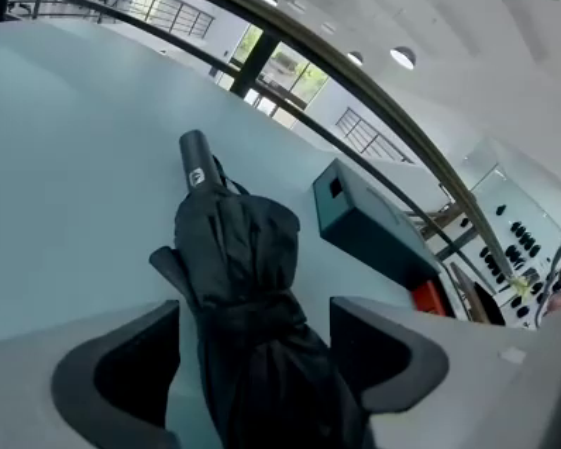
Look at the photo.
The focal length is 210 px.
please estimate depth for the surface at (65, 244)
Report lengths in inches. About 3.9 in.
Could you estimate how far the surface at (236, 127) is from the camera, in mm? About 378 mm.
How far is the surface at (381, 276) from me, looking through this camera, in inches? About 13.4 in.
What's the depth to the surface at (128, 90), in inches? About 9.4 in.
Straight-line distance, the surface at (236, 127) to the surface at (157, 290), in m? About 0.343 m.
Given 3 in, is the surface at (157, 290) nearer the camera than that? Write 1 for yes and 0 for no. 0
